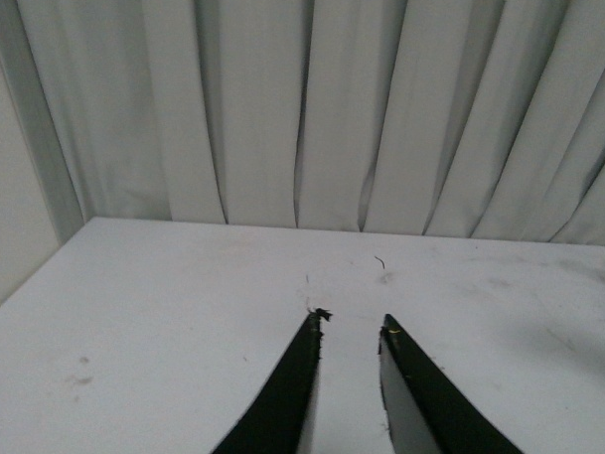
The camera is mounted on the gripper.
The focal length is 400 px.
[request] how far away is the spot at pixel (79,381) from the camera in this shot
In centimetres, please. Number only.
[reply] 42.1
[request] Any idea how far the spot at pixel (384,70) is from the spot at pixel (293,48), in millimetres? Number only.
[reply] 124
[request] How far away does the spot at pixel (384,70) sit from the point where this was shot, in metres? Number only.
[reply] 0.523
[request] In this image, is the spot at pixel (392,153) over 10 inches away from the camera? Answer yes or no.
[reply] yes
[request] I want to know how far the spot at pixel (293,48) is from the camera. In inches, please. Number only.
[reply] 19.8
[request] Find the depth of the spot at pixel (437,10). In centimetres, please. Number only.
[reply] 46.5
